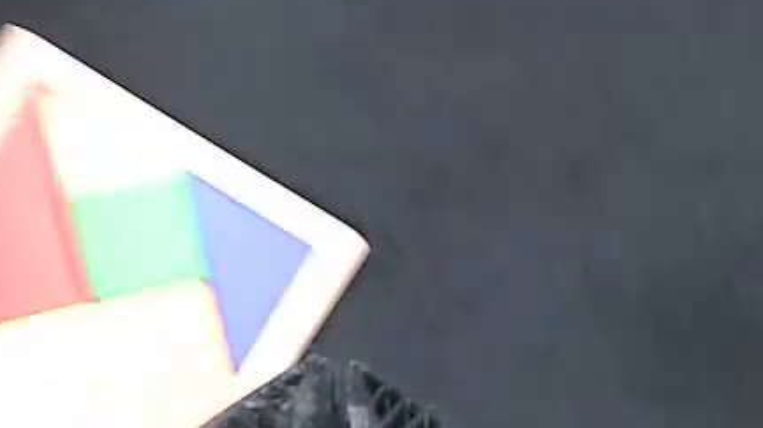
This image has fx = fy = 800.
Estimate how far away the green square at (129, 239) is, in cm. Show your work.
Physical size ≈ 3.6 cm
Endpoints: (81, 250), (197, 225)
Apparent size = √((197 - 81)² + (250 - 225)²) = 119 px
Distance from the camera = focal length × physical size / apparent size = 800 × 3.6 / 119 = 24.2 cm
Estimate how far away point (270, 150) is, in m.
0.254
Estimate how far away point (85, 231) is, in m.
0.247
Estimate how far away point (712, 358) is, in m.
0.276
